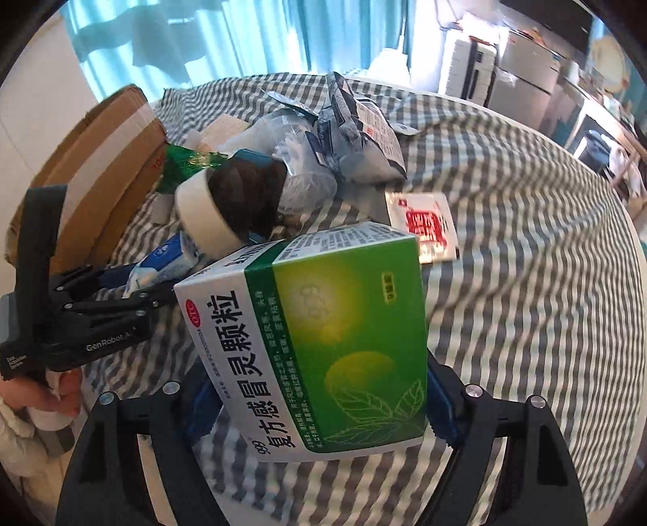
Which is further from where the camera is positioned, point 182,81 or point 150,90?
point 182,81

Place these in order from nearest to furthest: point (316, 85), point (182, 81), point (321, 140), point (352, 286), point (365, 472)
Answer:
point (352, 286), point (365, 472), point (321, 140), point (316, 85), point (182, 81)

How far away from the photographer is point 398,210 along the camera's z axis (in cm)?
20.5

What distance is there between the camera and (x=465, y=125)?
24.2 cm

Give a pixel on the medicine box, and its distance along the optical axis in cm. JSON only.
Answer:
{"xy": [324, 340], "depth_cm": 7.2}

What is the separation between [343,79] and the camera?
0.18 m

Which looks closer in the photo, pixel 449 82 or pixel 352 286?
pixel 352 286

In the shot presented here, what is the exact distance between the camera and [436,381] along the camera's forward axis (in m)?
0.08

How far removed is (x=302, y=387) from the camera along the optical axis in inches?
3.00

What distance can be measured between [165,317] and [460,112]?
0.42 metres

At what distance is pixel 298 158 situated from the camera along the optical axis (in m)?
0.21

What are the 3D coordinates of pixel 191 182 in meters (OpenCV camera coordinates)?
(-0.107, -0.071, 0.170)

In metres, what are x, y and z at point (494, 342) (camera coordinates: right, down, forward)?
(0.141, 0.058, 0.166)

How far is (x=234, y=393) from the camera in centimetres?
7.9

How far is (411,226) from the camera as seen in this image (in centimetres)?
19.9

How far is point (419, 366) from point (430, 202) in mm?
177

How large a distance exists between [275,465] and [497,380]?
0.608ft

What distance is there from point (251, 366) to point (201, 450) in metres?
0.15
